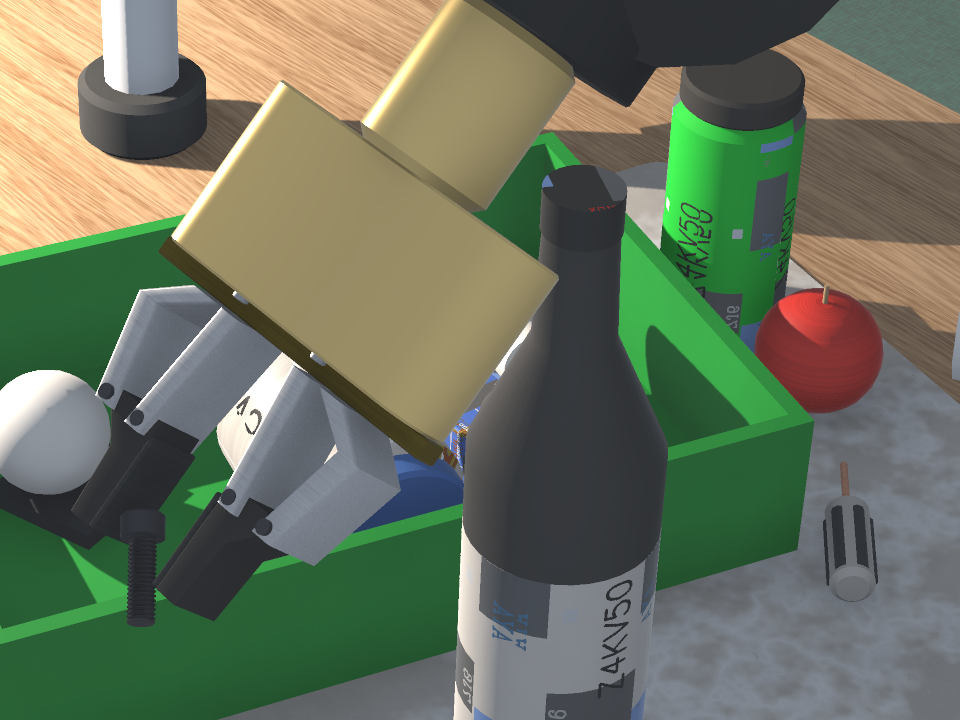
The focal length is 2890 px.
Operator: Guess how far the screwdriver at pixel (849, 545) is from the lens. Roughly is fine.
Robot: 4 ft
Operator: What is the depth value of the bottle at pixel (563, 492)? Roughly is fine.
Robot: 3 ft
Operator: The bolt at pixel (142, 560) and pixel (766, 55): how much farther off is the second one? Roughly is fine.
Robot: 2 ft
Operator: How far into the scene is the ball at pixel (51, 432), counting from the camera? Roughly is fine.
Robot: 4 ft
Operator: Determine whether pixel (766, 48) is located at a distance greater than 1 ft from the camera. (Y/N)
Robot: Y
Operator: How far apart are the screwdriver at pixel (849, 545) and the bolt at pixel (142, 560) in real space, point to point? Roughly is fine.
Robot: 2 ft
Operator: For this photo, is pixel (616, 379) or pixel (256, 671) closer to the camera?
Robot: pixel (616, 379)
